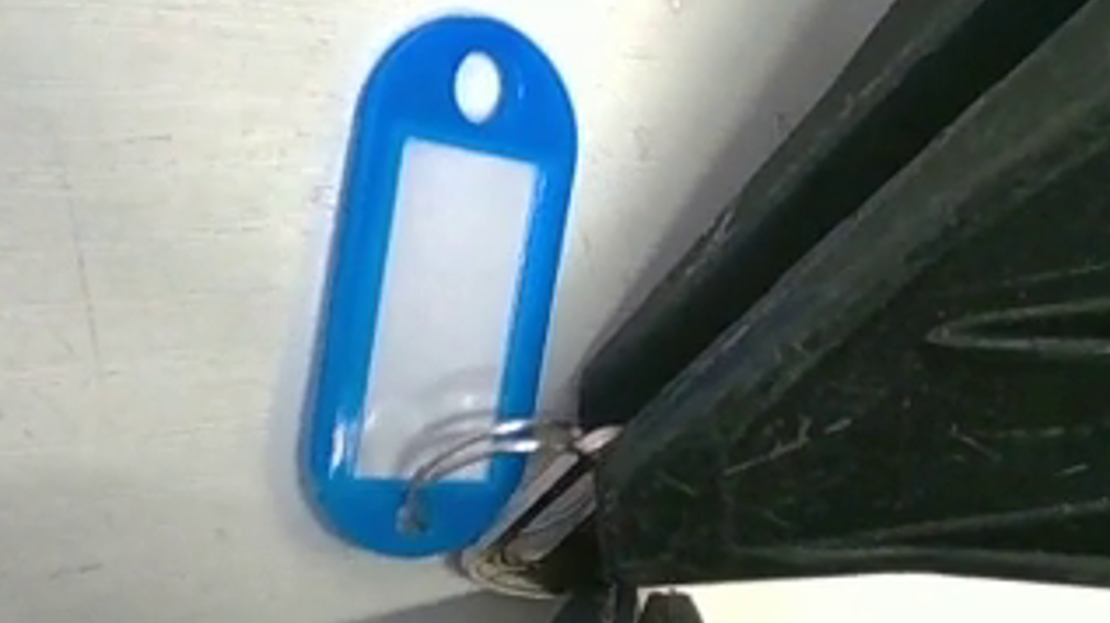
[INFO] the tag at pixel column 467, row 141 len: 4.9cm.
